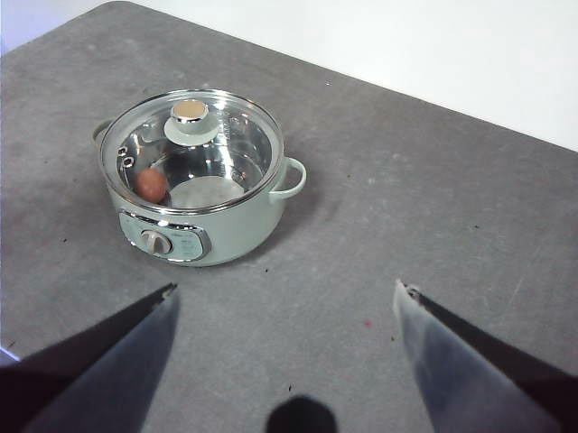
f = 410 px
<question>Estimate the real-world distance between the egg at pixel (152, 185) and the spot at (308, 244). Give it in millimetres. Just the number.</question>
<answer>239</answer>
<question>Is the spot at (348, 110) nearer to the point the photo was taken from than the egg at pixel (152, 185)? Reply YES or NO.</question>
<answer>NO</answer>
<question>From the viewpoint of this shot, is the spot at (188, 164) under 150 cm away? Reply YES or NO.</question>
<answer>YES</answer>
